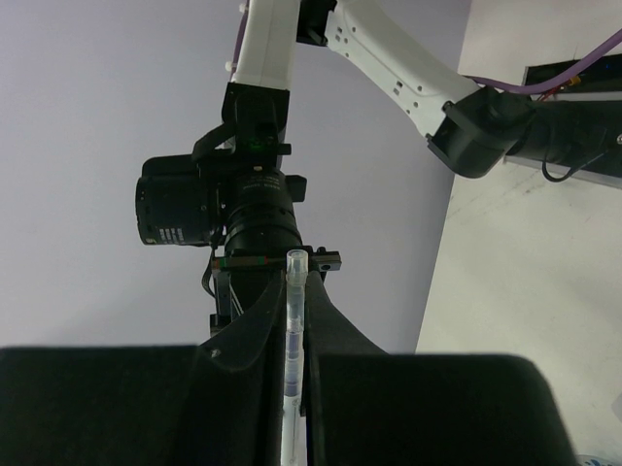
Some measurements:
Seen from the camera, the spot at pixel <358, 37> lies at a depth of 42.3 cm.
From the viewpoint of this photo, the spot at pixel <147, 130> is 63.9 cm away.
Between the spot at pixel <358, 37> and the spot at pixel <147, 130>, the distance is 40.0 cm.
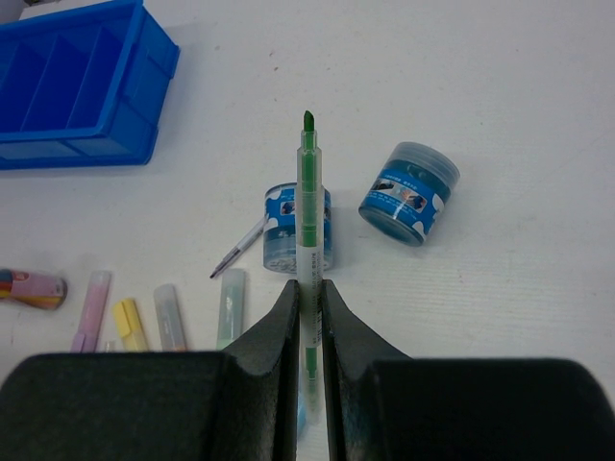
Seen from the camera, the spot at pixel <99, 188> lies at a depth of 50.6 cm.
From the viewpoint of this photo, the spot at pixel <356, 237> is 37.4 cm away.
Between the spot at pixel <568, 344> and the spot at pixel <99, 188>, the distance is 55.5 cm.
